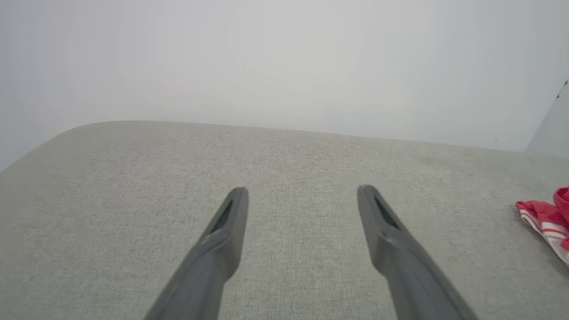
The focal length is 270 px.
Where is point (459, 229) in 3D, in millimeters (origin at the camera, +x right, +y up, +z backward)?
(180, -72, -273)

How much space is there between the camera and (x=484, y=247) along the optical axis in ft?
0.836

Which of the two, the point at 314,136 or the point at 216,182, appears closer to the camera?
the point at 216,182

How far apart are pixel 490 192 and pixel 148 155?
0.446m

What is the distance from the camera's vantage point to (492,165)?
0.408 metres

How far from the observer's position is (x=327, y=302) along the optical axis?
0.207 m

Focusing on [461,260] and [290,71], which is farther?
[290,71]

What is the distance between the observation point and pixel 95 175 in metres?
0.337

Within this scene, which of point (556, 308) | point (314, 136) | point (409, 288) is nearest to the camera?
point (409, 288)

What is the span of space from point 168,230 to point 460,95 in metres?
0.669

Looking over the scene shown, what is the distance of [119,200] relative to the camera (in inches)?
11.74

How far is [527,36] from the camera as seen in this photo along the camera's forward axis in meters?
0.549

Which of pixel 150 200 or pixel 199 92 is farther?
pixel 199 92

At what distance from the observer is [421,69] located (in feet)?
1.917

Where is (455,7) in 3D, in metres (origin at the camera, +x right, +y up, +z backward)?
(0.346, 0.310, -0.516)

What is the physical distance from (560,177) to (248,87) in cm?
58.6

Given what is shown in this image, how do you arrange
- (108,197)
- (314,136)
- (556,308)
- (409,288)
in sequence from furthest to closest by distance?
1. (314,136)
2. (108,197)
3. (556,308)
4. (409,288)

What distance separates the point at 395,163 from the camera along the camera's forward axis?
0.383 meters

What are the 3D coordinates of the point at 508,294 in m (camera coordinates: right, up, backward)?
(0.187, -0.114, -0.216)

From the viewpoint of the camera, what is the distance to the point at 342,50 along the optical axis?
560 mm

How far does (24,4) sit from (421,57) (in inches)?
30.73

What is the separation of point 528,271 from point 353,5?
0.499m

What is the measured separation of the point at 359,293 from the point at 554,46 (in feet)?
2.473
